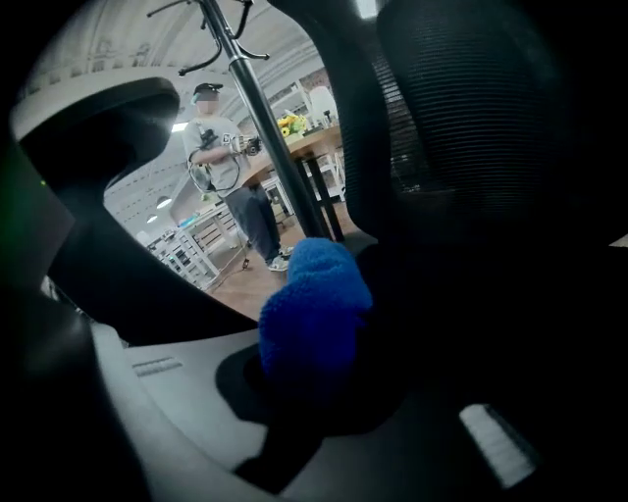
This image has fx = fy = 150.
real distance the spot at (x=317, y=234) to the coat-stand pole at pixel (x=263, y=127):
273 millimetres
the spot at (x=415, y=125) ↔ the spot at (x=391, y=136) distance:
22 millimetres
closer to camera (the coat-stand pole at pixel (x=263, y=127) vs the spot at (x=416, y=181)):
the spot at (x=416, y=181)
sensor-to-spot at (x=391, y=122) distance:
86 millimetres
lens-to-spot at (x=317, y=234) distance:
374 millimetres
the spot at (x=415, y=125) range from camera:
79 millimetres
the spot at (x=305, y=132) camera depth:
545 millimetres
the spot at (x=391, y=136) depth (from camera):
94 millimetres
